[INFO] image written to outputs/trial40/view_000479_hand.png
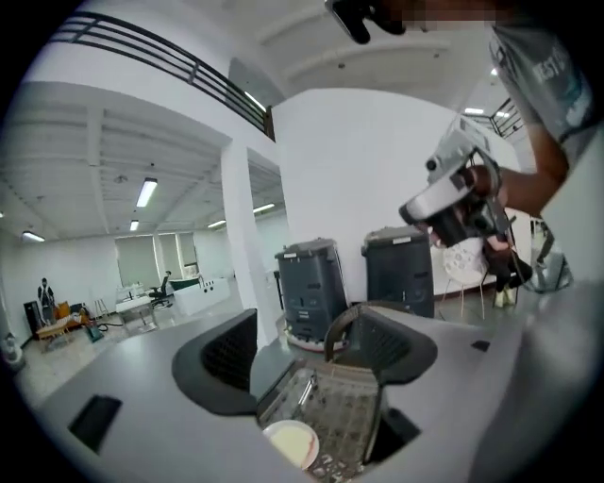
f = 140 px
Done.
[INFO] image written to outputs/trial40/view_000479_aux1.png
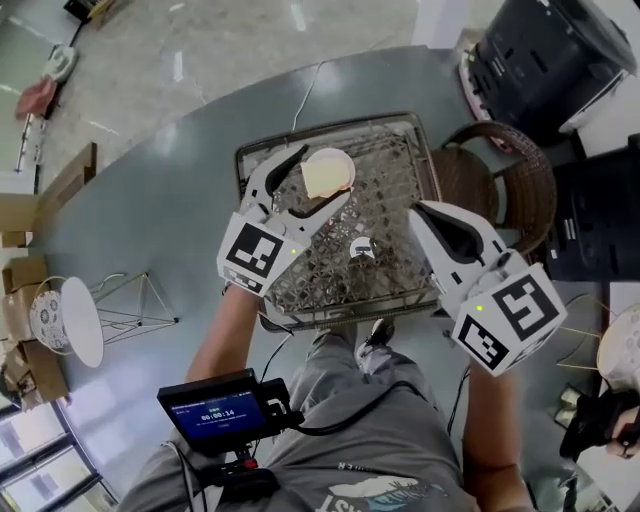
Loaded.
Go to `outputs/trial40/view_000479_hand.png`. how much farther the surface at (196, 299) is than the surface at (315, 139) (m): 1.1
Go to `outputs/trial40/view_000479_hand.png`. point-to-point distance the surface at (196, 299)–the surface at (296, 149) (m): 4.1
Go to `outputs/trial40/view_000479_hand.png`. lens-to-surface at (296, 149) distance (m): 2.0
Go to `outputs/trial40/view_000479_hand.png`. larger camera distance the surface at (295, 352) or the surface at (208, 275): surface at (208, 275)
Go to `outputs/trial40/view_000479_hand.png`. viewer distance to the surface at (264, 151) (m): 1.8
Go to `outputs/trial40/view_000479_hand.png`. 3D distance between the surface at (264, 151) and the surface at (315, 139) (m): 0.8
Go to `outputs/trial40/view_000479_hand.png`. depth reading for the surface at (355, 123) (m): 1.6
